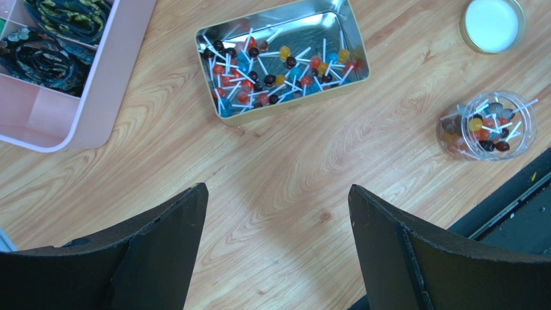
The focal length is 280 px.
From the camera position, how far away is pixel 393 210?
0.108 m

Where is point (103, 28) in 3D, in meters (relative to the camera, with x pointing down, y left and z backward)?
(-0.146, 0.200, -0.314)

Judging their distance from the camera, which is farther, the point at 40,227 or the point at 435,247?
the point at 40,227

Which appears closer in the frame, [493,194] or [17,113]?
[17,113]

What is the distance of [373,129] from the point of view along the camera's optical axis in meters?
0.380

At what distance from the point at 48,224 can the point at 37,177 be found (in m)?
0.064

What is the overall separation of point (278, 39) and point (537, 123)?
1.245 ft

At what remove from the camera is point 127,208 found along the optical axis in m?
0.367

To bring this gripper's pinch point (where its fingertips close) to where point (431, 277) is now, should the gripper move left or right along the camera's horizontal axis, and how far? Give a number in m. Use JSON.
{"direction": "right", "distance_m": 0.039}

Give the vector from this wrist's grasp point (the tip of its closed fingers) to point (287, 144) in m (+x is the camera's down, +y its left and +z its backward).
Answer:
(-0.037, -0.012, -0.227)

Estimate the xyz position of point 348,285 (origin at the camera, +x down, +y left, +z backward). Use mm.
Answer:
(170, -91, -371)

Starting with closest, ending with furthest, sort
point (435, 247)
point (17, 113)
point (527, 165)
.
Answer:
point (435, 247), point (17, 113), point (527, 165)

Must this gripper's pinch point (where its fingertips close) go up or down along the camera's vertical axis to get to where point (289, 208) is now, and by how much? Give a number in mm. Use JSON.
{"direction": "down", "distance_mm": 49}

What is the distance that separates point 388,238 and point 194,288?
13.34 inches

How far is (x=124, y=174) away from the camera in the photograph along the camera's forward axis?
36.8 centimetres

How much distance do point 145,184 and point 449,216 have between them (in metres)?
0.412

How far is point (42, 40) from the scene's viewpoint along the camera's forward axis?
309 mm

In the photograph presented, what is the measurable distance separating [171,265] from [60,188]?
0.364 m

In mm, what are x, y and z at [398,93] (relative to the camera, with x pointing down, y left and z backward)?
(-88, -164, -383)

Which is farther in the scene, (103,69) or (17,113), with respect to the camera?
(17,113)

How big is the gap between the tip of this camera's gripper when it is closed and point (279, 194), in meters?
0.226

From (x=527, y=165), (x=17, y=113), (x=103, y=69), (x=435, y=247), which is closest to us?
(x=435, y=247)

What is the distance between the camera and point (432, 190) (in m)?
0.379

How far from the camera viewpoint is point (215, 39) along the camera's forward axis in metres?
0.357

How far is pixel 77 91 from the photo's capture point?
0.325 metres

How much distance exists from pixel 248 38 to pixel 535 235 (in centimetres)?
46.7

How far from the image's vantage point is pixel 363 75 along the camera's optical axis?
0.344 metres
